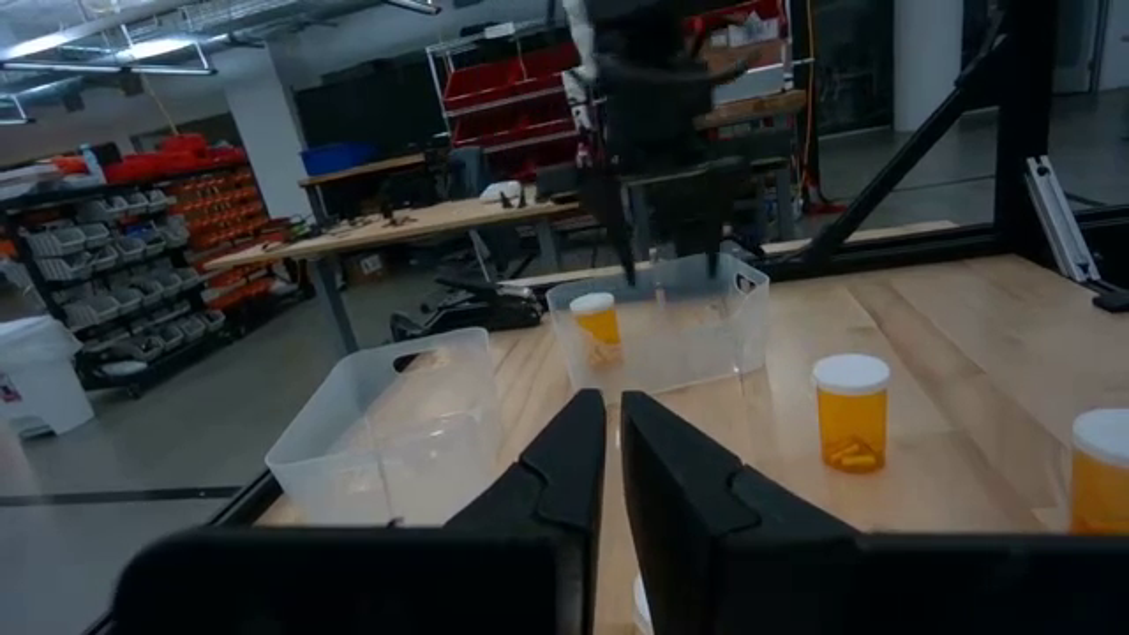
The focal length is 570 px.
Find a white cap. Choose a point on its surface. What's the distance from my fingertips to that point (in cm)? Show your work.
Where the fingertips would meet: pixel (621, 422), depth ≈ 11.0 cm
White cap: pixel (852, 376), depth ≈ 36.0 cm
Ahead = object depth − fingertip depth = 36.0 − 11.0 = 25.0 cm
Right of the fingertips ≈ 17.0 cm
Down from the fingertips ≈ 1.5 cm
Straight-line distance = √(ahead² + right² + down²) = √(25.0² + 17.0² + 1.5²) = 30.3 cm
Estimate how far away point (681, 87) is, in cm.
37.1
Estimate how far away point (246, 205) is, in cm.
423.0
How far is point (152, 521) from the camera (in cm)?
212.4
